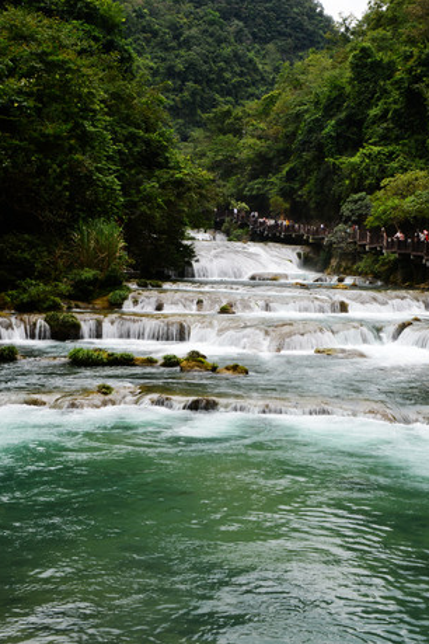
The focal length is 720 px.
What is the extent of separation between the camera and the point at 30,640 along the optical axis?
5.51 metres

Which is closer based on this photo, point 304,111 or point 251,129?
point 304,111

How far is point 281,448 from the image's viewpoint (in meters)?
10.8

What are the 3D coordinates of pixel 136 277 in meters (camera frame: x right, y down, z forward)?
(-3.44, -2.01, 31.75)

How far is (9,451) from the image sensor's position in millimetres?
10482

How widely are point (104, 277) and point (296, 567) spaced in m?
18.8

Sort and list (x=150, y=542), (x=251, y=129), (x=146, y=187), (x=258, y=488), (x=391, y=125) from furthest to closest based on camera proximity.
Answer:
(x=251, y=129), (x=391, y=125), (x=146, y=187), (x=258, y=488), (x=150, y=542)

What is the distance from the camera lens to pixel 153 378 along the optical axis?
50.8ft

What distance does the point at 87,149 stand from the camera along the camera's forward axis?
2780cm

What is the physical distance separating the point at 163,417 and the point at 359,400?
3725 millimetres

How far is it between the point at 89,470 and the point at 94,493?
2.80 ft

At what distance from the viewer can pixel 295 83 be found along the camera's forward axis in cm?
7133

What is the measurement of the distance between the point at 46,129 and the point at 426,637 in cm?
2312

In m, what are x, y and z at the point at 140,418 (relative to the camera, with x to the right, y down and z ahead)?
(-1.25, 1.64, 12.39)

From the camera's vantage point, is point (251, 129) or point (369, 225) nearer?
point (369, 225)

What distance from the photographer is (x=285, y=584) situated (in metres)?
6.56

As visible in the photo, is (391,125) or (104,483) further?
(391,125)

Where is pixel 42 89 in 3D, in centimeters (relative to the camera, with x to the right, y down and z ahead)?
(-630, -853, 2589)

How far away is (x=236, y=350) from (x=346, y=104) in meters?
34.2

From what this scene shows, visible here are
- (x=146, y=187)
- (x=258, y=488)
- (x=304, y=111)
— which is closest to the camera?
(x=258, y=488)

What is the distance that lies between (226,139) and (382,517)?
6860 centimetres

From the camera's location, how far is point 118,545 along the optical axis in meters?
7.34

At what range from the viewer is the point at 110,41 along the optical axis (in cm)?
4200
